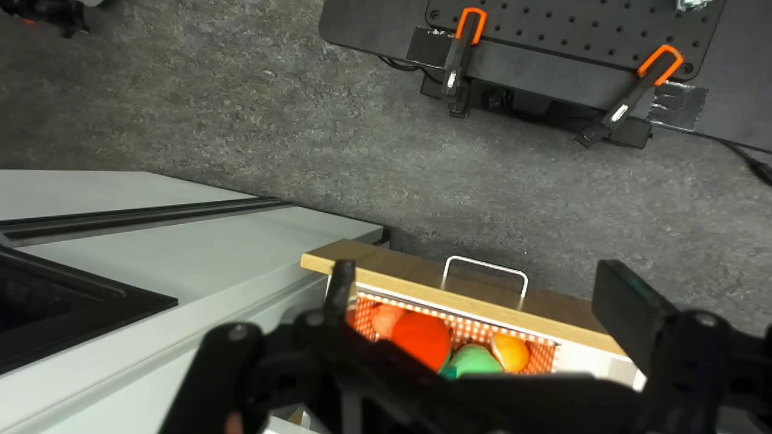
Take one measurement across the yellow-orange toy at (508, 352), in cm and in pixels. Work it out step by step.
True size ≈ 4.8 cm
Endpoints: (492, 352), (529, 352)
Size in pixels = 529 − 492 = 37 px
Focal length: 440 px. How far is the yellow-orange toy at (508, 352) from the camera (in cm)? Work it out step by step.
Distance from the camera = focal length × true size ÷ size in pixels = 440 × 4.8 ÷ 37 = 57.1 cm
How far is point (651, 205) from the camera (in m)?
1.219
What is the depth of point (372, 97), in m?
1.419
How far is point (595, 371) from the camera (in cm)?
60.4
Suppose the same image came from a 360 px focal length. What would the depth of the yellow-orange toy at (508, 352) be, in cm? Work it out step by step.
Distance from the camera = focal length × true size ÷ size in pixels = 360 × 4.8 ÷ 37 = 46.7 cm
